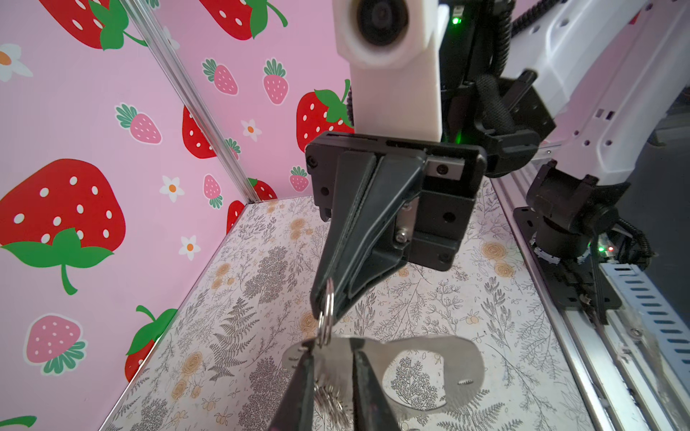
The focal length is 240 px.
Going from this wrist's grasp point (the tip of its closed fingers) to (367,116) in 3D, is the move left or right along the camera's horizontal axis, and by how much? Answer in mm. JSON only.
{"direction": "right", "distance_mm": 20}

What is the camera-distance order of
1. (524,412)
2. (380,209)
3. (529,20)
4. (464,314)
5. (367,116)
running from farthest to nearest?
(464,314) → (524,412) → (529,20) → (367,116) → (380,209)

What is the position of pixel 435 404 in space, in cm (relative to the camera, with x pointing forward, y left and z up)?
(31.2, -13.1, -21.5)

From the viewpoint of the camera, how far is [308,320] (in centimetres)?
45.0

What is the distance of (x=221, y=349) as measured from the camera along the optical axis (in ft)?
1.519

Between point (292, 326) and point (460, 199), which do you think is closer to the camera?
point (460, 199)

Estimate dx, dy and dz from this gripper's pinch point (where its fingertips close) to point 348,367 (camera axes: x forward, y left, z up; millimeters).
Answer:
(63, -10, -35)

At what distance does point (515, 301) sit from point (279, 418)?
1.394 feet

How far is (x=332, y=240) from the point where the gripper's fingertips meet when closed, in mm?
47

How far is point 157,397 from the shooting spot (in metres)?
0.433

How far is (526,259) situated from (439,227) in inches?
14.64

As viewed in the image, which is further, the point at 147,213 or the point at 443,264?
the point at 147,213

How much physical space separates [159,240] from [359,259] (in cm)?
63.9

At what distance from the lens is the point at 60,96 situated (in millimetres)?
435

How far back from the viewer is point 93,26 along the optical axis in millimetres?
488

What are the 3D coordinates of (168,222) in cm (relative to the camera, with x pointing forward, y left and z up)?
(60.1, 41.3, 0.9)

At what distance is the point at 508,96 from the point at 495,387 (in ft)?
1.041

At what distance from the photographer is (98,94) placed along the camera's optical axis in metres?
0.486

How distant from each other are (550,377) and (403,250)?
31.9 cm

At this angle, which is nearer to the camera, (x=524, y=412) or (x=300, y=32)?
(x=524, y=412)

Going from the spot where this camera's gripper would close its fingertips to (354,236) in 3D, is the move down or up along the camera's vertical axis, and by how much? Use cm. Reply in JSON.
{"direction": "up", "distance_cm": 4.6}

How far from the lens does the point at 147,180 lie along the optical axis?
56.4cm

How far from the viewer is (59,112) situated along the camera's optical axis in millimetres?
431

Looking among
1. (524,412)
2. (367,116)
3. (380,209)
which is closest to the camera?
(380,209)

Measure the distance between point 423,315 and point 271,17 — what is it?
63.6 centimetres

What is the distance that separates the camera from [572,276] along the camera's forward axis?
353mm

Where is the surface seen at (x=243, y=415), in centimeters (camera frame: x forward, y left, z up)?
(37.1, 14.0, -27.3)
